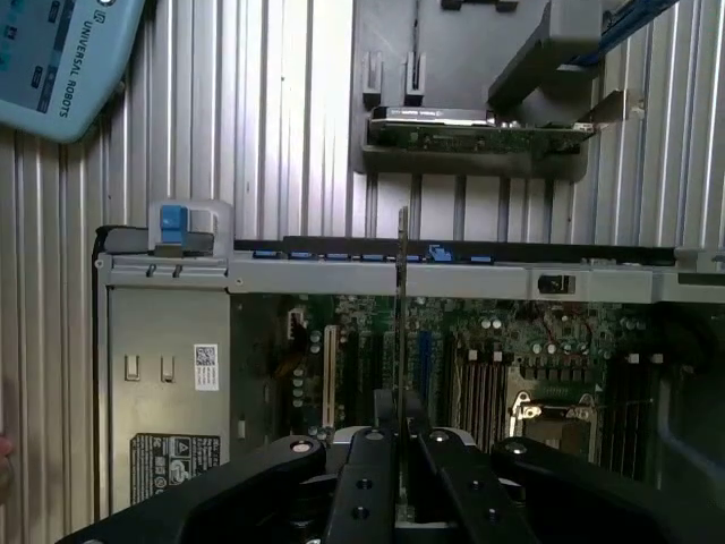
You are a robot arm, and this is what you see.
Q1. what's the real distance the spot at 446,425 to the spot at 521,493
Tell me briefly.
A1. The Euclidean distance from the spot at 446,425 to the spot at 521,493 measures 30.2 centimeters.

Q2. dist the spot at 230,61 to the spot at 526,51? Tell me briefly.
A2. The Euclidean distance from the spot at 230,61 to the spot at 526,51 measures 25.1 centimeters.

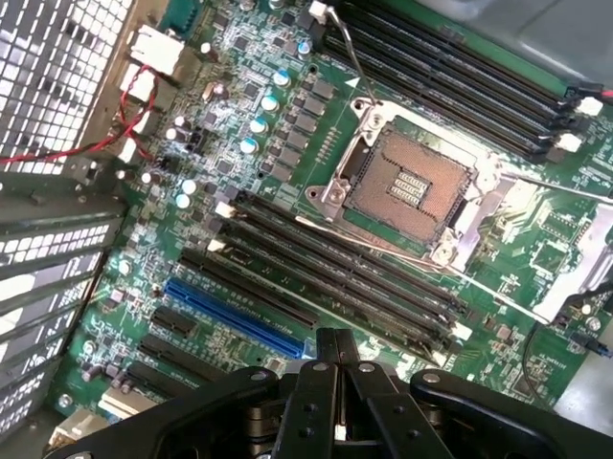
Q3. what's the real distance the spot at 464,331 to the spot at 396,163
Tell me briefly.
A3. The Euclidean distance from the spot at 464,331 to the spot at 396,163 measures 10.1 centimeters.

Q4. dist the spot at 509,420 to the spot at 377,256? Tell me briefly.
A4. The Euclidean distance from the spot at 509,420 to the spot at 377,256 measures 14.0 centimeters.

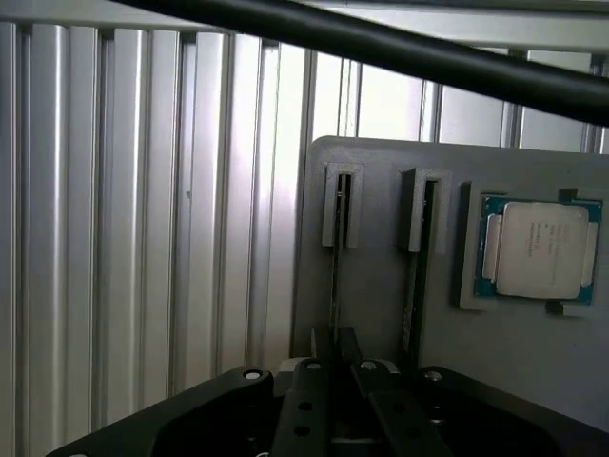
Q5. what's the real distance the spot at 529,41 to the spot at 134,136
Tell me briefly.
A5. The Euclidean distance from the spot at 529,41 to the spot at 134,136 measures 19.8 centimeters.

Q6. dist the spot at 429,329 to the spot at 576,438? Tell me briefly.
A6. The Euclidean distance from the spot at 429,329 to the spot at 576,438 measures 10.7 centimeters.

